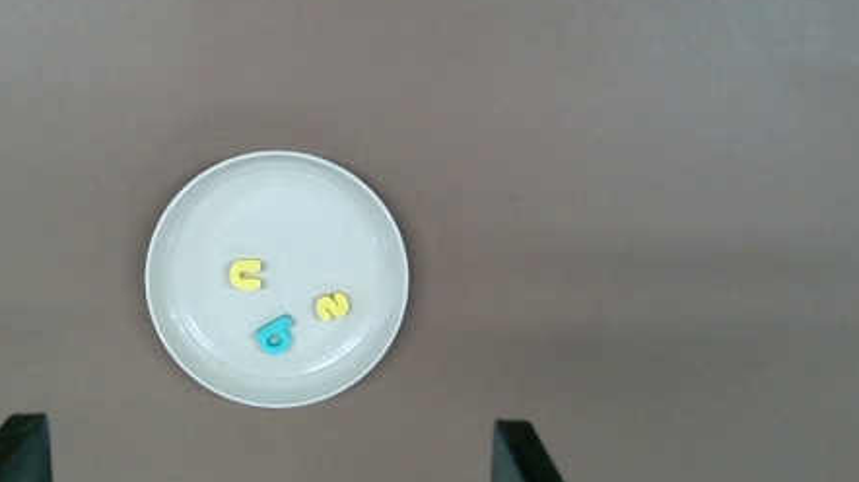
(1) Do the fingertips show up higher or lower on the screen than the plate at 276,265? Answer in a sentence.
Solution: The fingertips are lower in the picture.
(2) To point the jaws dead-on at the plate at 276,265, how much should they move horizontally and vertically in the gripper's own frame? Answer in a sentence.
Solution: The gripper should go 2.4 cm to the left and 6.9 cm down.
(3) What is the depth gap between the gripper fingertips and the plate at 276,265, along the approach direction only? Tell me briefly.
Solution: Around 41.7 cm to go.
